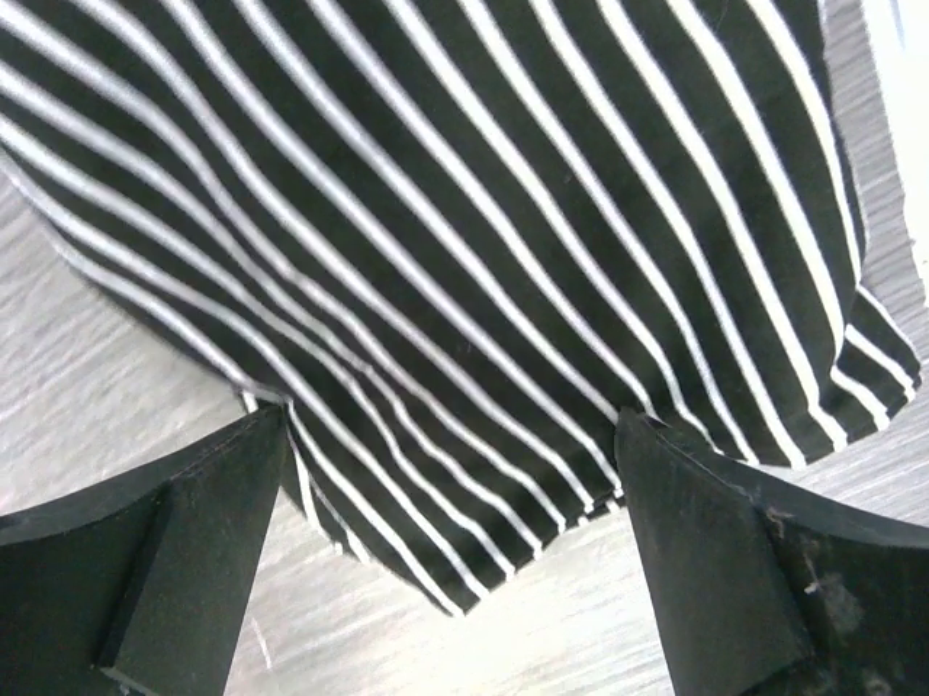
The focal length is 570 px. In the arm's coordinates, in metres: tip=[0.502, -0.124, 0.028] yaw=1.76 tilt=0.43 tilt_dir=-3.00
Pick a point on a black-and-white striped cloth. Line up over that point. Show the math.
Black-and-white striped cloth: at (465, 218)
Where the gripper would land: (448, 422)
Gap right in the picture ≈ 0.004 m
Gap up in the picture ≈ 0.054 m
Picture right, in the arm's axes = (cos(yaw), sin(yaw)) = (cos(1.76), sin(1.76)) = (-0.188, 0.982)
Picture up, in the arm's axes = (-sin(yaw), cos(yaw)) = (-0.982, -0.188)
Move = gap right × picture right + gap up × picture up = 0.004 × (-0.188, 0.982) + 0.054 × (-0.982, -0.188) = (-0.054, -0.006) m
Goal = tip + move = (0.502, -0.124) + (-0.054, -0.006) = (0.448, -0.130) m
Length of the move = √((-0.054)² + (-0.006)²) = 0.054 m
Lined up already (within 0.02 m)? 0.054 ≥ 0.02, so no
